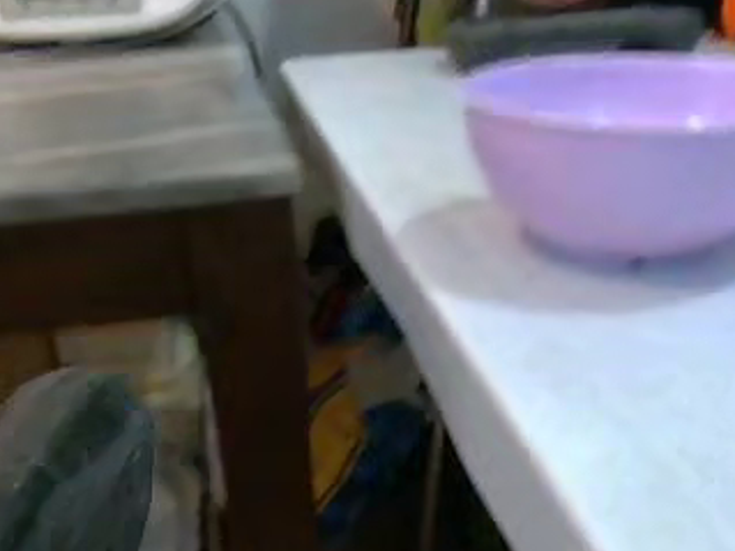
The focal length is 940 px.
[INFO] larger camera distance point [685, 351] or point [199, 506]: point [199, 506]
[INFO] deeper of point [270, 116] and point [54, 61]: point [54, 61]
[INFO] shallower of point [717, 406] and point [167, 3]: point [717, 406]
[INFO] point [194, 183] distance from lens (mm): 510
